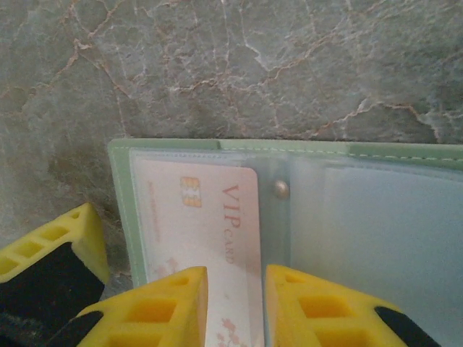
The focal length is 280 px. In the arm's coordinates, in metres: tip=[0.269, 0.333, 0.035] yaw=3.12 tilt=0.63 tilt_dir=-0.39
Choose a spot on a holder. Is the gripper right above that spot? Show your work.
Holder: pixel (121, 196)
Where the gripper would land: (252, 262)
Error right in the picture ≈ -0.077 m
Error up in the picture ≈ 0.010 m
Picture right, in the arm's axes = (cos(yaw), sin(yaw)) = (cos(3.12), sin(3.12)) = (-1.000, 0.022)
Picture up, in the arm's axes = (-sin(yaw), cos(yaw)) = (-0.022, -1.000)
Move = error right × picture right + error up × picture up = -0.077 × (-1.000, 0.022) + 0.010 × (-0.022, -1.000) = (0.077, -0.012) m
New position = tip + move = (0.269, 0.333) + (0.077, -0.012) = (0.346, 0.321) m
Length of the move = √(0.077² + (-0.012)²) = 0.078 m
Lined up (within 0.02 m)? 0.078 ≥ 0.02, so no
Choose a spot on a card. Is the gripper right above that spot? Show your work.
Card: pixel (210, 210)
Where the gripper would land: (252, 262)
Error right in the picture ≈ -0.017 m
Error up in the picture ≈ 0.017 m
Picture right, in the arm's axes = (cos(yaw), sin(yaw)) = (cos(3.12), sin(3.12)) = (-1.000, 0.022)
Picture up, in the arm's axes = (-sin(yaw), cos(yaw)) = (-0.022, -1.000)
Move = error right × picture right + error up × picture up = -0.017 × (-1.000, 0.022) + 0.017 × (-0.022, -1.000) = (0.017, -0.017) m
New position = tip + move = (0.269, 0.333) + (0.017, -0.017) = (0.286, 0.316) m
Length of the move = √(0.017² + (-0.017)²) = 0.024 m
Lined up (within 0.02 m)? 0.024 ≥ 0.02, so no
